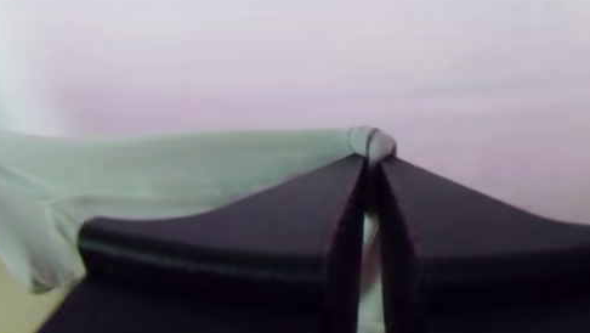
Which is nearer to the camera, would you say: the point at (398, 3) or the point at (408, 180)? point at (408, 180)
I need to know which is nearer the camera, the point at (427, 12) or the point at (160, 7). point at (427, 12)
What is the distance between the camera and the point at (230, 0) in centimeters? 36.8
